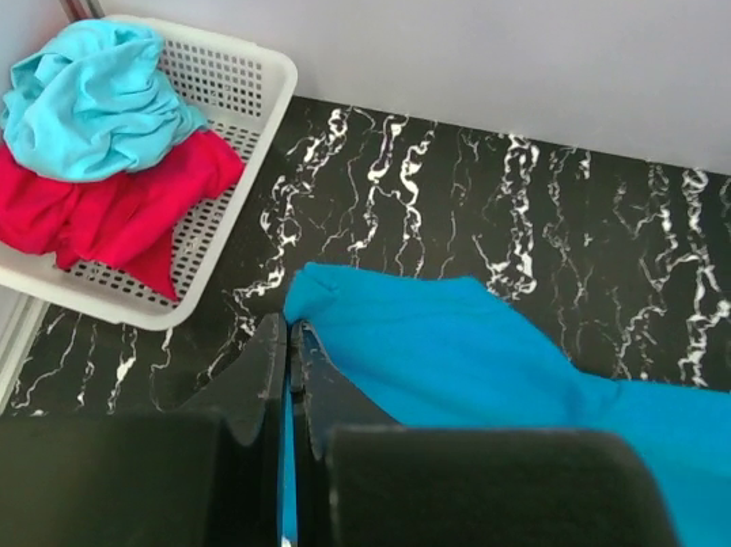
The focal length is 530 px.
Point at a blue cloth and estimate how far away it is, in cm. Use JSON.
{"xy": [93, 113], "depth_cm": 52.1}
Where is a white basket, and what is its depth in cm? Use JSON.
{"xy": [237, 82], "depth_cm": 64.3}
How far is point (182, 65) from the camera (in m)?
0.64
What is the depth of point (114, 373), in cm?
57.1
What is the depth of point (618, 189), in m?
0.65
